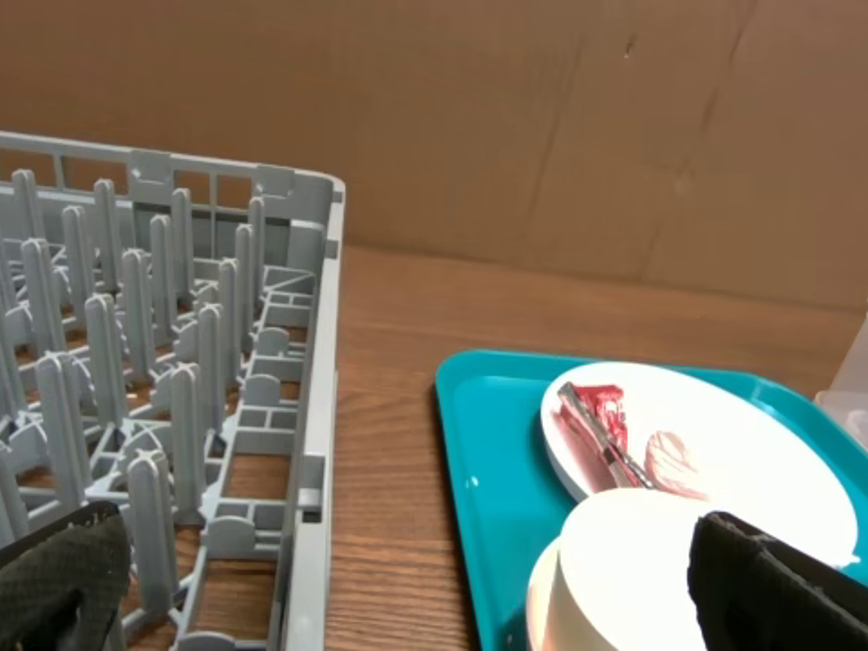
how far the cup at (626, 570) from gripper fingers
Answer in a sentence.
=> The gap from the gripper tips to the cup at (626, 570) is around 130 mm.
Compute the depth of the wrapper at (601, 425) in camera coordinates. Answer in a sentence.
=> From the viewpoint of this photo, the wrapper at (601, 425) is 354 mm away.
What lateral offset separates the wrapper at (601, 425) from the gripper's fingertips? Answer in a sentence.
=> For the fingers to line up with the wrapper at (601, 425), the hand should shift 115 mm to the right.
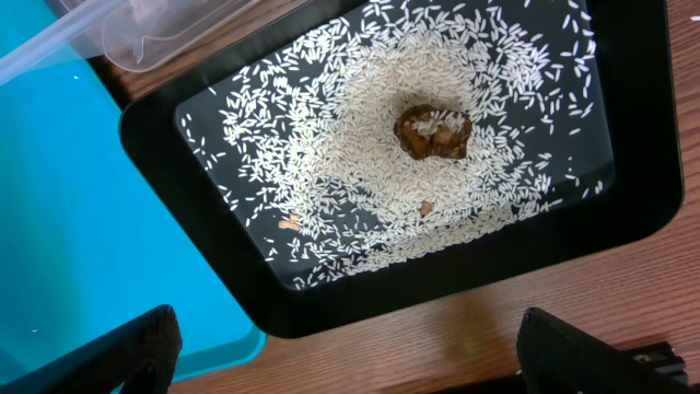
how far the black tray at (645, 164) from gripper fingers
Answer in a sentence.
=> The gap from the gripper tips to the black tray at (645, 164) is around 208 mm.
